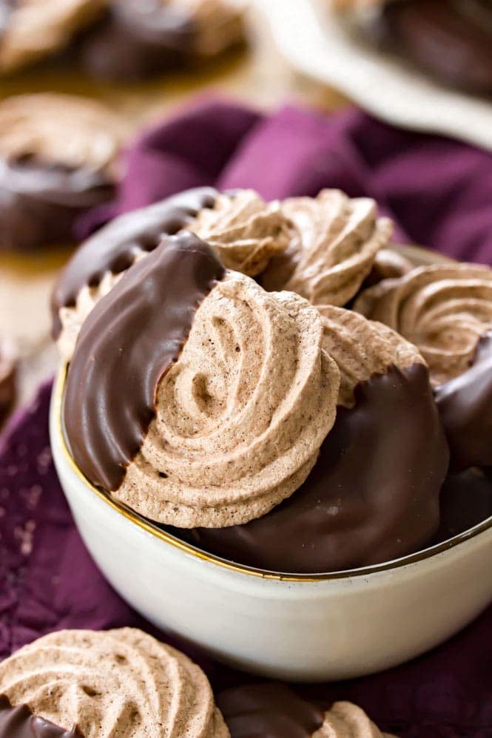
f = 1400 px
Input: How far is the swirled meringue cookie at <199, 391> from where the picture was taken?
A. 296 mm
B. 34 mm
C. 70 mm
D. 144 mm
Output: A
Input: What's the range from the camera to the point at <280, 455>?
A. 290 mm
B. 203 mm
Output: A
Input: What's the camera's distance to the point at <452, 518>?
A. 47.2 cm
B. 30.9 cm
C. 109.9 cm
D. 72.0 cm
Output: B
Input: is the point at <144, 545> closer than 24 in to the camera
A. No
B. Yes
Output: B
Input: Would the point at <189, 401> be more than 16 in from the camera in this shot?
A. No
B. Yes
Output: A
